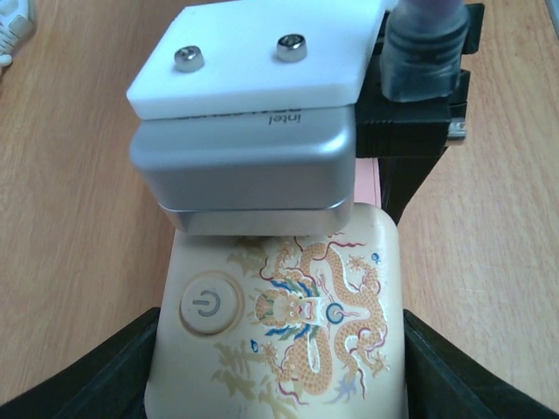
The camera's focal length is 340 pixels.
Prompt: Tell me whether the spot at 34,90 is closer to the camera than the socket near 349,349. Write 1 for yes and 0 for no.
Response: 0

Prompt: Now determine: the spot at 297,364 or the spot at 422,277, which is farther from the camera? Answer in a sentence.
Response: My answer is the spot at 422,277.

Prompt: Depth to the spot at 423,78, please. Tell me briefly.
Response: 60 mm, roughly.

Prompt: Please determine whether the spot at 65,52 is closer to the camera than the spot at 452,400. Write 1 for yes and 0 for no.
Response: 0

Prompt: How far is the spot at 34,170 from where the picture was taken? Answer in a sentence.
Response: The depth is 242 mm.

Prompt: How much is the distance from the spot at 423,78 to the socket near 349,349? Tell me briefly.
Response: Best guess: 58 mm.

